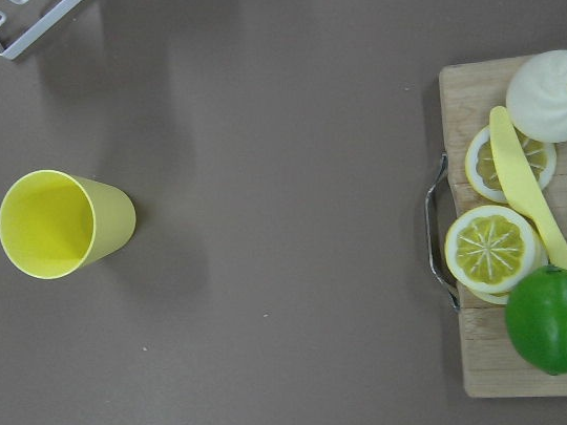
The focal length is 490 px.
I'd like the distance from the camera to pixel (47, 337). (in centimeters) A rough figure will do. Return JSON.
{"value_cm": 44}

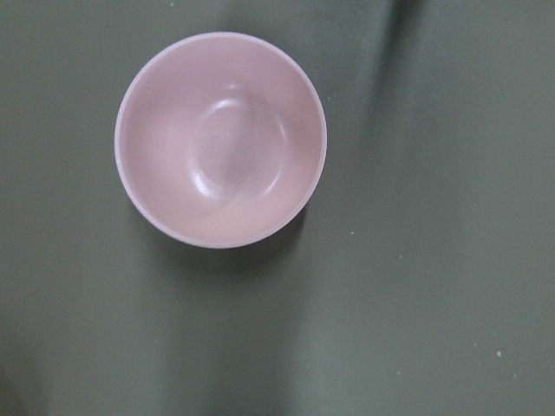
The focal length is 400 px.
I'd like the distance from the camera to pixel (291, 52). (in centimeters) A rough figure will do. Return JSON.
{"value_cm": 30}

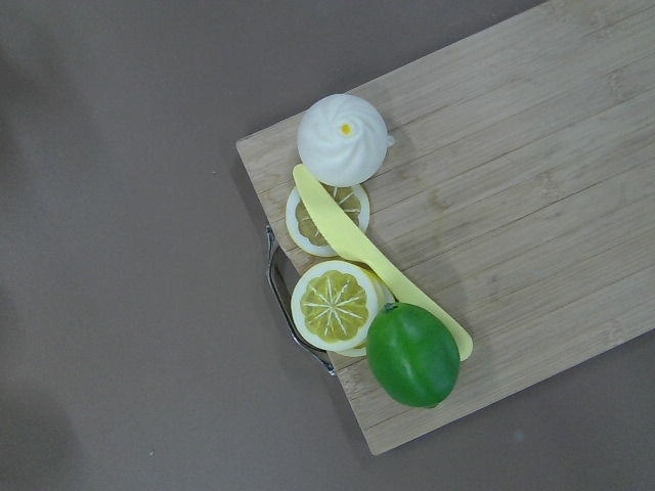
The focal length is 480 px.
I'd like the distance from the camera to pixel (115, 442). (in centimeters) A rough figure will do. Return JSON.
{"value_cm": 34}

